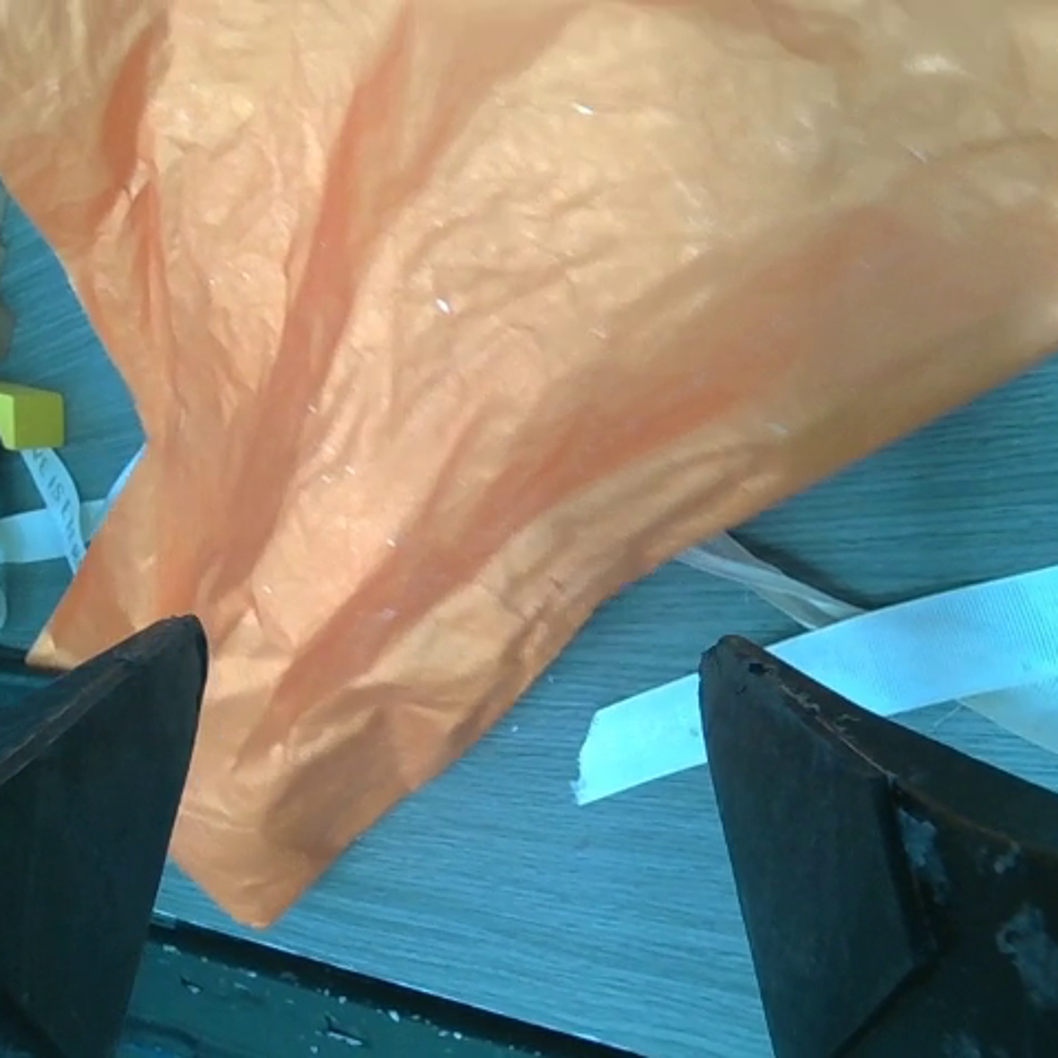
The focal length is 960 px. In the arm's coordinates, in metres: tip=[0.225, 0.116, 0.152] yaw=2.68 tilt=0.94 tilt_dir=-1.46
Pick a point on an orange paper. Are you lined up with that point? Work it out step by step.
Orange paper: at (534, 265)
Spot straight below the gripper: (762, 540)
Error right in the image ~ -0.033 m
Error up in the image ~ 0.068 m
Image right, in the arm's axes = (cos(yaw), sin(yaw)) = (cos(2.68), sin(2.68)) = (-0.895, 0.445)
Image up, in the arm's axes = (-sin(yaw), cos(yaw)) = (-0.445, -0.895)
Move = error right * image right + error up * image up = -0.033 * (-0.895, 0.445) + 0.068 * (-0.445, -0.895) = (-0.001, -0.076) m
Target = tip + move = (0.225, 0.116) + (-0.001, -0.076) = (0.224, 0.040) m
Distance to move = sqrt((-0.001)**2 + (-0.076)**2) = 0.076 m
Lined up (within 0.02 m)? 0.076 >= 0.02, so no
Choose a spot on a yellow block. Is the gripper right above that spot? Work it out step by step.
Yellow block: at (23, 408)
Spot straight below the gripper: (762, 540)
Error right in the image ~ -0.328 m
Error up in the image ~ 0.035 m
Image right, in the arm's axes = (cos(yaw), sin(yaw)) = (cos(2.68), sin(2.68)) = (-0.895, 0.445)
Image up, in the arm's axes = (-sin(yaw), cos(yaw)) = (-0.445, -0.895)
Move = error right * image right + error up * image up = -0.328 * (-0.895, 0.445) + 0.035 * (-0.445, -0.895) = (0.278, -0.177) m
Target = tip + move = (0.225, 0.116) + (0.278, -0.177) = (0.503, -0.061) m
Distance to move = sqrt(0.278**2 + (-0.177)**2) = 0.330 m
Lined up (within 0.02 m)? 0.330 >= 0.02, so no
